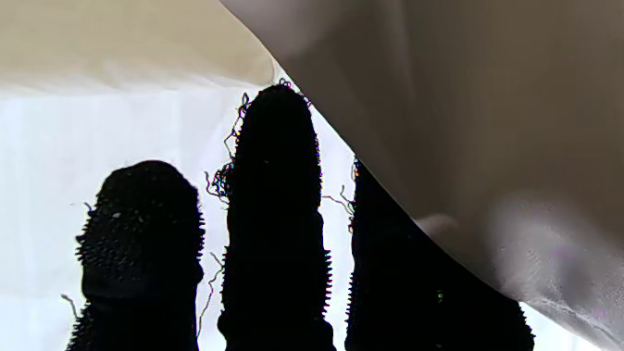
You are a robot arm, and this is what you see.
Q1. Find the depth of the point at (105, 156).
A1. 17.1 in.

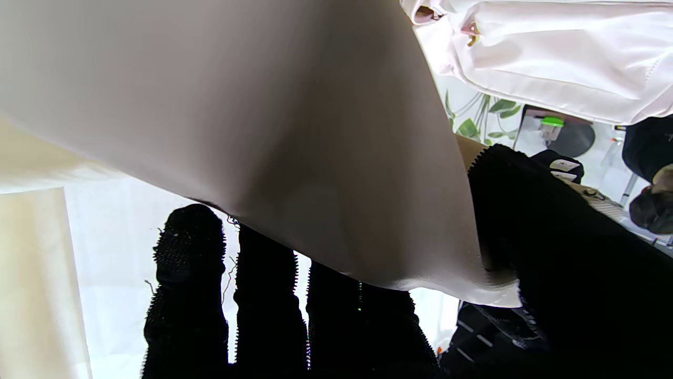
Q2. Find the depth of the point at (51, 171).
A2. 12.5 in.

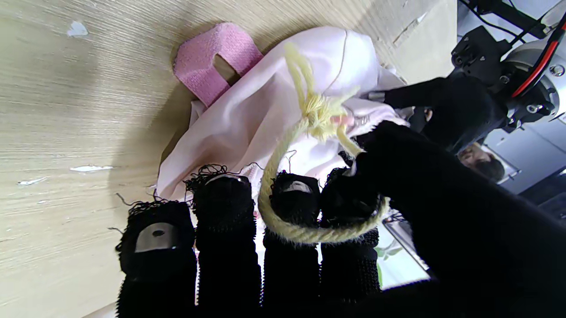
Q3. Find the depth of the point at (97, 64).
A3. 5.3 in.

